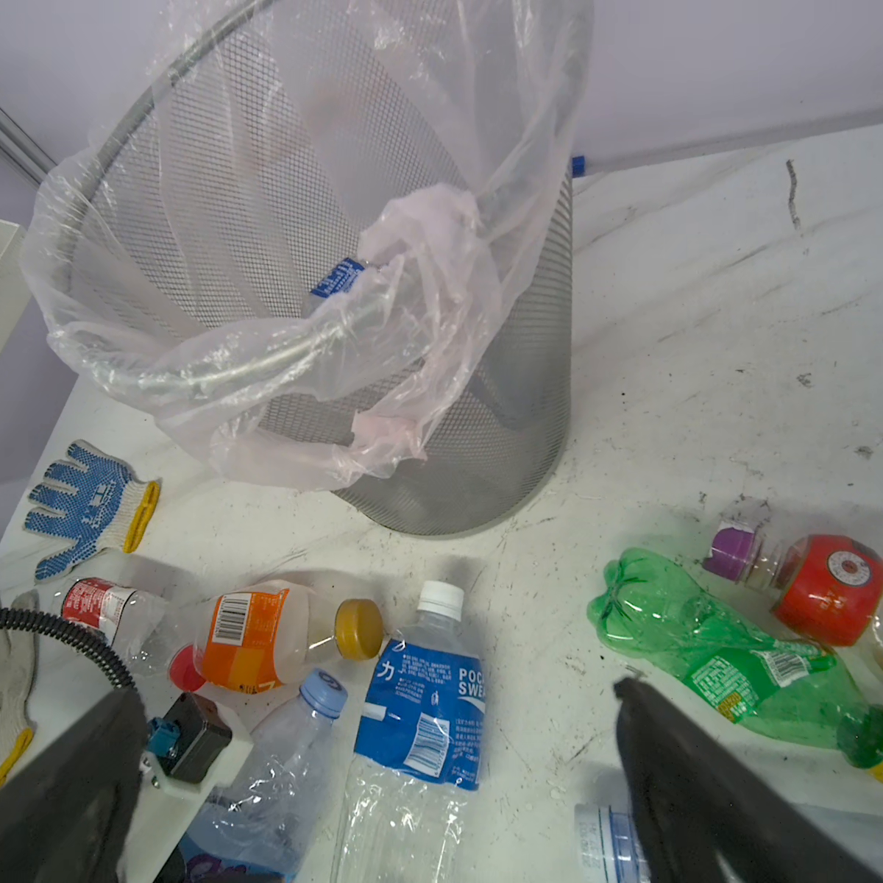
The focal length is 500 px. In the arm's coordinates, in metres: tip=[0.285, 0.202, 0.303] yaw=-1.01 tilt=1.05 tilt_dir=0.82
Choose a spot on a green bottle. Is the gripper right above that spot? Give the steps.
Green bottle: at (775, 685)
Going straight down, the gripper lands at: (553, 727)
Error right in the picture ~ 0.118 m
Error up in the picture ~ 0.015 m
Picture right, in the arm's axes = (cos(yaw), sin(yaw)) = (cos(-1.01), sin(-1.01)) = (0.532, -0.847)
Picture up, in the arm's axes = (-sin(yaw), cos(yaw)) = (0.847, 0.532)
Move = error right * picture right + error up * picture up = 0.118 * (0.532, -0.847) + 0.015 * (0.847, 0.532) = (0.075, -0.092) m
Target = tip + move = (0.285, 0.202) + (0.075, -0.092) = (0.360, 0.110) m
Distance to move = sqrt(0.075**2 + (-0.092)**2) = 0.119 m
Lined up (within 0.02 m)? 0.119 >= 0.02, so no
